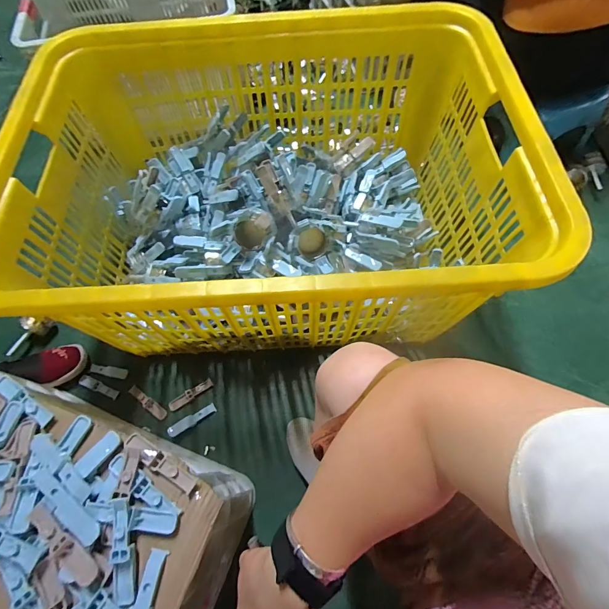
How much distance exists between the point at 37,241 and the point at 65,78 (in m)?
0.316

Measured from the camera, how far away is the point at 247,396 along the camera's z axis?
2.486ft

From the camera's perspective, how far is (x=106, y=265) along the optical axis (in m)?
0.746

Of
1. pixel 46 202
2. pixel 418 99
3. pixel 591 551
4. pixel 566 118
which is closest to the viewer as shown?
pixel 591 551

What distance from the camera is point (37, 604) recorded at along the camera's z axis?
1.193 feet

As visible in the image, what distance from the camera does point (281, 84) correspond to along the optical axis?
77.4 cm

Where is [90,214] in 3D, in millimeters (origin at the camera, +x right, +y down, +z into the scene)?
(-437, -183, 710)

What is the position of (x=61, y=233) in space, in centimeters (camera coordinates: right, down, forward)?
(-43.4, -12.7, 62.0)

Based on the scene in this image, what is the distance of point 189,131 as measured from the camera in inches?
33.93

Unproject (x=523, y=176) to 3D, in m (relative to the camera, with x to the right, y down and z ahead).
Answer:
(0.323, -0.189, 0.530)

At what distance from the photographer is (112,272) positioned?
76.7cm

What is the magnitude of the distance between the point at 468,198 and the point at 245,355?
0.565m

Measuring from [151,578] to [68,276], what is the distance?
50.2cm

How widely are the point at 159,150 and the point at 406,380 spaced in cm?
88.2

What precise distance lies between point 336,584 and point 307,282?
286mm

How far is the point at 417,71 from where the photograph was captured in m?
0.761

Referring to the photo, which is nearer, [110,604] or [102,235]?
[110,604]

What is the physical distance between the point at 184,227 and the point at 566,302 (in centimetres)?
87.7

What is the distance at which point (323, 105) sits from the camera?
829 mm

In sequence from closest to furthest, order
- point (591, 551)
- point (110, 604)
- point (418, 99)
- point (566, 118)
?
point (591, 551)
point (110, 604)
point (418, 99)
point (566, 118)

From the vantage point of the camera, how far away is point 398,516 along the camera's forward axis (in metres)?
0.261

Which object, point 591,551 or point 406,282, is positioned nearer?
point 591,551

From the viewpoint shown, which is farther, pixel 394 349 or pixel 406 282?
pixel 394 349
